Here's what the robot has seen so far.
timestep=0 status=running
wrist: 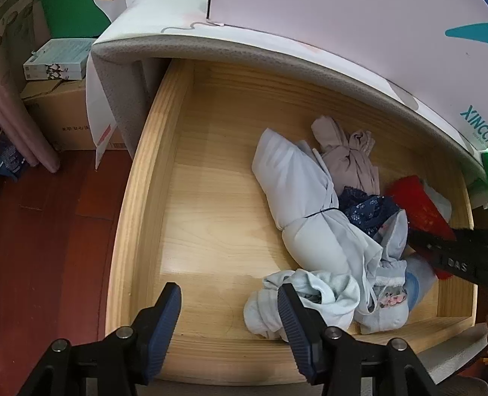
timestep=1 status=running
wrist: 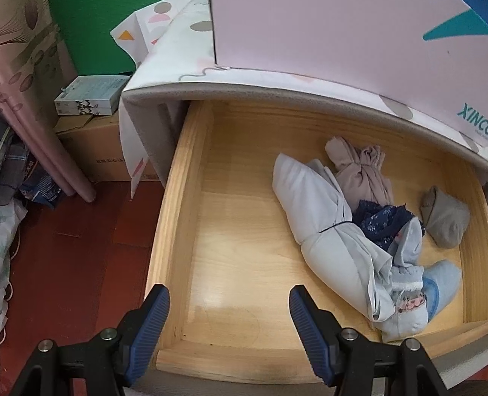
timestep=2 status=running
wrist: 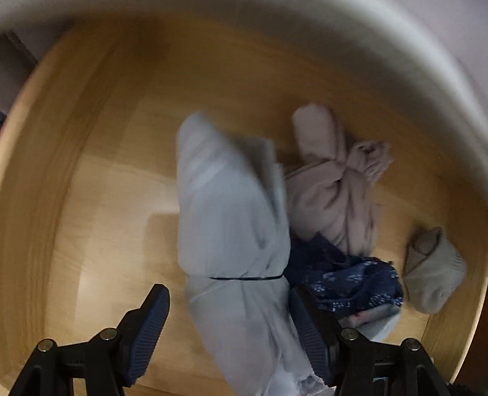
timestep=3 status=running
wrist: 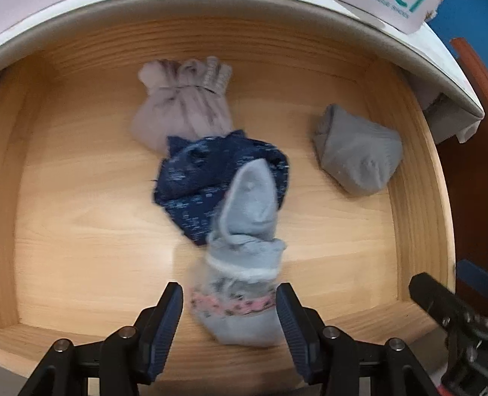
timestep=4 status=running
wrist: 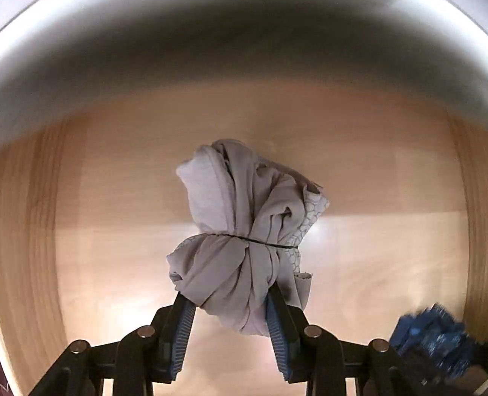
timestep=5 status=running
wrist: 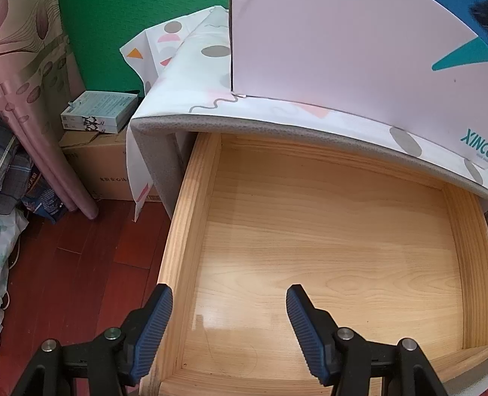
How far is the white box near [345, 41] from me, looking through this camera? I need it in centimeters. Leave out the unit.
11.0

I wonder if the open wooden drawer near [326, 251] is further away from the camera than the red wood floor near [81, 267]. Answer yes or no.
No

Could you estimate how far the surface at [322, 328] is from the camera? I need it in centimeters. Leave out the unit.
7.1

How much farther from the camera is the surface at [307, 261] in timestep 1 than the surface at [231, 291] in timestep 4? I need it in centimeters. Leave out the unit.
11.5

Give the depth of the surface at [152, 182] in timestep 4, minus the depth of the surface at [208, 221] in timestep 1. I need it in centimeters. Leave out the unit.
-9.8

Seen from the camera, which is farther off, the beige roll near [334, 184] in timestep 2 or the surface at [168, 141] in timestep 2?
surface at [168, 141] in timestep 2

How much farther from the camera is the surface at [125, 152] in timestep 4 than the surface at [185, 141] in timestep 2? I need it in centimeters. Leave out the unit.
3.7

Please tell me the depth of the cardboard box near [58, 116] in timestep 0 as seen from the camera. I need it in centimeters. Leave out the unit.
38.9

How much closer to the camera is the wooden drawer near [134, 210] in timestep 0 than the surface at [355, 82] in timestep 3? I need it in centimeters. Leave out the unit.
12.7

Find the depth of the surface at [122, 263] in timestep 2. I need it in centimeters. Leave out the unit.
14.1

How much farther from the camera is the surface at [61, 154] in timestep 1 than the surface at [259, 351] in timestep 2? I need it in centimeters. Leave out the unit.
31.9

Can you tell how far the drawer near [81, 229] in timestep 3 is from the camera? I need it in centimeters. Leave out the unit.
16.2

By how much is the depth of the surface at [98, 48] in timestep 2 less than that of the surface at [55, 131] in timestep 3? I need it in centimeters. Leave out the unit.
6.7

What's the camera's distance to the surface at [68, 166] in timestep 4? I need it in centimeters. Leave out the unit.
14.6

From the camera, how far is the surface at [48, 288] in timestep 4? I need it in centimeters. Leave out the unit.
12.3

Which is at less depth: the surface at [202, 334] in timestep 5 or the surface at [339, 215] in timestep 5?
surface at [202, 334] in timestep 5

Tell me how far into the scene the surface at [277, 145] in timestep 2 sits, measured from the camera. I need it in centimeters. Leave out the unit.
17.9

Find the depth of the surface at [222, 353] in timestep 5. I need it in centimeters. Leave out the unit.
18.6

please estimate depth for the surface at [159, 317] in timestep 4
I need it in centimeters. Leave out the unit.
7.6

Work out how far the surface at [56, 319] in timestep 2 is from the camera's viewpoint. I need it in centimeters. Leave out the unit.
12.0

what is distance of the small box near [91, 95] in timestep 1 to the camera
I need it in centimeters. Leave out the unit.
44.2

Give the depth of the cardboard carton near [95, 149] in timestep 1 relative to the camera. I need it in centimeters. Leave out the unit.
49.4

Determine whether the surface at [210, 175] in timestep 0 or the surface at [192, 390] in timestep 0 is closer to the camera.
surface at [192, 390] in timestep 0

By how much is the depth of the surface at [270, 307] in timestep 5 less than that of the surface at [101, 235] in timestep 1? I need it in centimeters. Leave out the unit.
34.7

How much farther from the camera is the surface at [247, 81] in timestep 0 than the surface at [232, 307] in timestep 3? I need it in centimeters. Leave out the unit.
13.0

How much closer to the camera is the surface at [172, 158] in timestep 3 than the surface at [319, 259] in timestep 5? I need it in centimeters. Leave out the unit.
10.1

